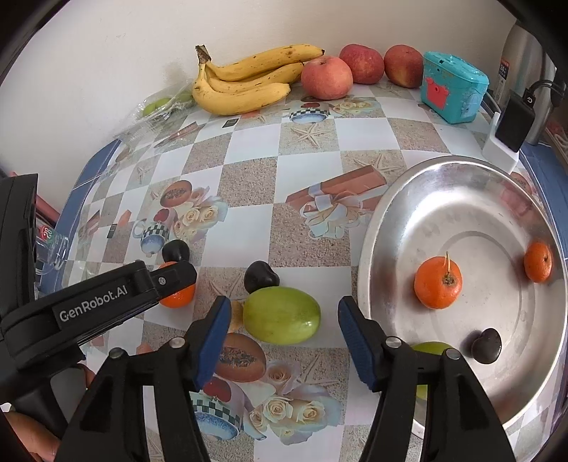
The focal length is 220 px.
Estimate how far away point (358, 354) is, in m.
0.080
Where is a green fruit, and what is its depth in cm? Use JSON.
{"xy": [277, 315], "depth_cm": 12.5}
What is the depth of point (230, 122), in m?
0.278
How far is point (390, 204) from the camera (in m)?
0.138
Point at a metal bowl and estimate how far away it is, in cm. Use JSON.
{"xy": [460, 206], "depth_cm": 15.0}
